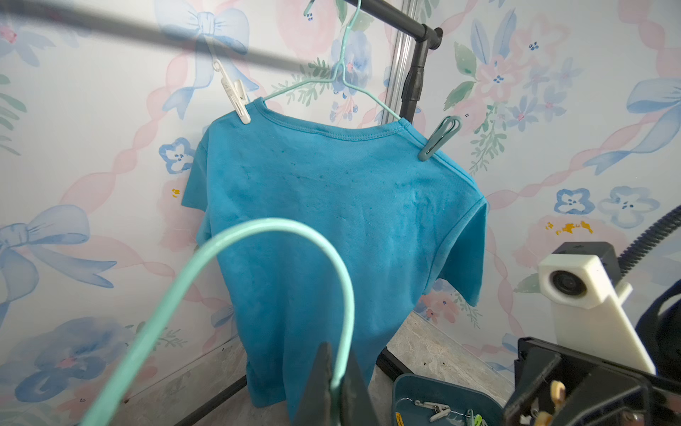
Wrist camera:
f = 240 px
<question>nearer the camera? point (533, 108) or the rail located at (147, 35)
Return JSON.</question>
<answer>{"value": "rail located at (147, 35)"}</answer>
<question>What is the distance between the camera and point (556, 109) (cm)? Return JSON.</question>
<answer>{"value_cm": 50.4}</answer>
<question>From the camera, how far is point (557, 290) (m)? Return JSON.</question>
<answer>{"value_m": 0.185}</answer>
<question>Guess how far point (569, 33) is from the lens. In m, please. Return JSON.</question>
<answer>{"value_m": 0.471}</answer>
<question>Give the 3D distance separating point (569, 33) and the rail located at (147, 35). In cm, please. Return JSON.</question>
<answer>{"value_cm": 75.2}</answer>
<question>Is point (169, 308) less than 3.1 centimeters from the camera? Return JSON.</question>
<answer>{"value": false}</answer>
